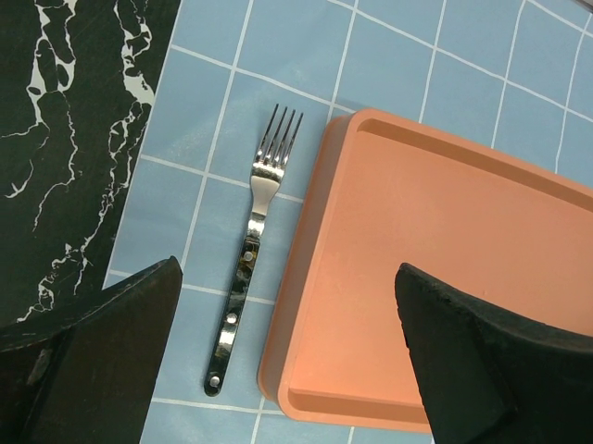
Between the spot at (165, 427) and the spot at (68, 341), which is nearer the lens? The spot at (68, 341).
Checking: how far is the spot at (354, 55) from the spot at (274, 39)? 6.7 centimeters.
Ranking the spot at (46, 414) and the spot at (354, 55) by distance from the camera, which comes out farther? The spot at (354, 55).
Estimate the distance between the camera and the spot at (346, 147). 25.4 centimeters.
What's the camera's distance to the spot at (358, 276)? 28.1 centimeters.
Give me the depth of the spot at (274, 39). 27.6 centimeters.
